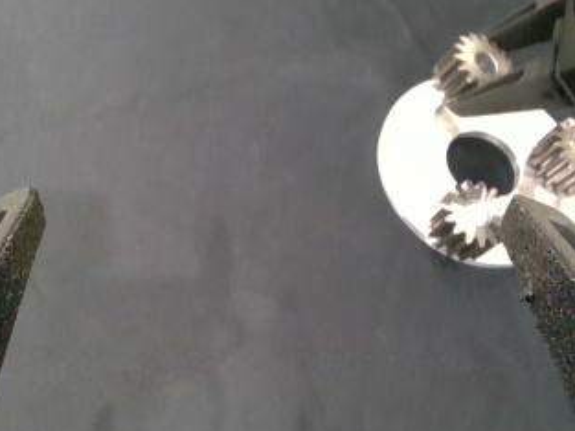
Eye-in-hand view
**For this image, determine the depth of the spot at pixel (x=383, y=222).
(a) 25.6 cm
(b) 37.7 cm**
b

**Please report the distance between the lens and the spot at pixel (x=166, y=345).
(a) 10.6 cm
(b) 18.3 cm
(c) 31.8 cm**
c

**Is the spot at pixel (x=326, y=15) or the spot at pixel (x=140, y=204) the nearer one?
(a) the spot at pixel (x=326, y=15)
(b) the spot at pixel (x=140, y=204)**
b

**Tell me the distance between the camera and the spot at pixel (x=280, y=343).
(a) 17.8 cm
(b) 33.2 cm
(c) 9.6 cm**
b

**What's the z-distance of the spot at pixel (x=177, y=378) from the camera?
(a) 10.6 cm
(b) 31.2 cm
(c) 6.2 cm
(d) 18.2 cm**
b

**What distance is the spot at pixel (x=122, y=222) from the camera at?
(a) 137.3 cm
(b) 34.0 cm
(c) 16.9 cm
(d) 68.3 cm**
b

